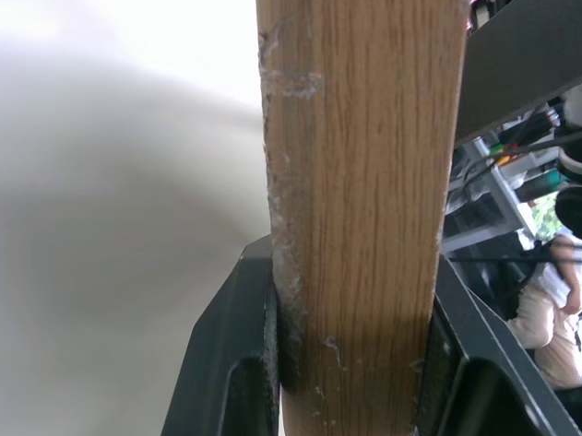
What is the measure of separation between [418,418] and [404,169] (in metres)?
0.05

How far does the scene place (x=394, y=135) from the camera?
5.4 centimetres

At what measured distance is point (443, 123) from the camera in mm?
54

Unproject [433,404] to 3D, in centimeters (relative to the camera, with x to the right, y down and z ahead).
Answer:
(2.4, 3.2, 6.1)

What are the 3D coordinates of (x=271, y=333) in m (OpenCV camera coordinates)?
(-0.003, 0.019, 0.060)

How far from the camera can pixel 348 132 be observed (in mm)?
53

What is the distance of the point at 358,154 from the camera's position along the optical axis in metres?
0.05

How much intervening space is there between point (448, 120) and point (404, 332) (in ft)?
0.12

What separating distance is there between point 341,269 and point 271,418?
27 millimetres

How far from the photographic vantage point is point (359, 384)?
2.53 inches

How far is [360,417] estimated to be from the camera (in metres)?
0.07

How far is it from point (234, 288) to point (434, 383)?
3.7cm

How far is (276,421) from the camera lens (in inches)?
2.51

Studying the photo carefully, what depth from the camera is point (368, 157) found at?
0.05 meters

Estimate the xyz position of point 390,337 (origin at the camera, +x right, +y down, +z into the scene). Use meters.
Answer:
(0.017, 0.020, 0.061)

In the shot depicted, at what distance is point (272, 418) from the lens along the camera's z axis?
6.0cm

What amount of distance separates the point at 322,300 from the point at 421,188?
0.02 metres
